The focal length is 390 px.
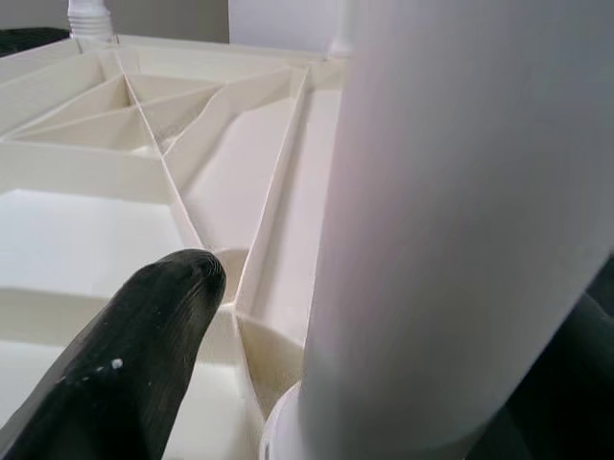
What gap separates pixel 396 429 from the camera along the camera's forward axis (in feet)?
0.199

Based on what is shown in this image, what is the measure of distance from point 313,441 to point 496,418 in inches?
1.26

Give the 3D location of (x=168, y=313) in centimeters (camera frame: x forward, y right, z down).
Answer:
(6.8, -2.4, 1.5)

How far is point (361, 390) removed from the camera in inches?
2.37

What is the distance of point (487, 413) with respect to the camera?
61 mm

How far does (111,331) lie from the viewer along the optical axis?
6.0cm

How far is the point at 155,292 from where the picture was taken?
0.231ft

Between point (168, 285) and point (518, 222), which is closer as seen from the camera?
point (518, 222)

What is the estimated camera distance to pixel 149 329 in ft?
0.203

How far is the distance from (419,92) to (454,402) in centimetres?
4.5

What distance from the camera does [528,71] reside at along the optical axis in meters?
0.043

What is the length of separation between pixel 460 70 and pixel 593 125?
0.016 meters

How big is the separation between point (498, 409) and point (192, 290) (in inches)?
2.31

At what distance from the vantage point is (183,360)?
0.070m

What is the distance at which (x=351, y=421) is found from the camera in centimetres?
6.3

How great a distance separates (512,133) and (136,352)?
60 mm

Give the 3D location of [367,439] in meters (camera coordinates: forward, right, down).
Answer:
(0.063, 0.010, 0.035)

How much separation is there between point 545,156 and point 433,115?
1.4cm

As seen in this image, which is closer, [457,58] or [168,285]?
[457,58]

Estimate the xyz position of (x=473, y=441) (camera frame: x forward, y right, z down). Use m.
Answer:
(0.064, 0.027, 0.036)

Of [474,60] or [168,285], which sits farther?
[168,285]
